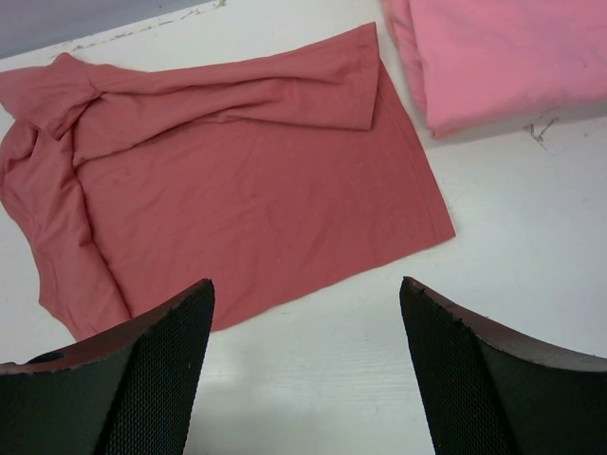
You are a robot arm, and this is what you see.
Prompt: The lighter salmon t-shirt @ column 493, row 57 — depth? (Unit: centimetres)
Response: 34.9 centimetres or so.

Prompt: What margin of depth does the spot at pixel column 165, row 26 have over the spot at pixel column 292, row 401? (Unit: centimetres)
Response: Depth difference is 8.5 centimetres.

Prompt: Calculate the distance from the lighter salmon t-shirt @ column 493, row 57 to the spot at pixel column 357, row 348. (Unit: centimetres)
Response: Just about 32.7 centimetres.

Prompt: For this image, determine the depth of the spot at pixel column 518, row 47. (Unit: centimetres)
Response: It's roughly 34.6 centimetres from the lens.

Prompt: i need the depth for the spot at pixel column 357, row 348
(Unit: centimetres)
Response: The depth is 41.8 centimetres.

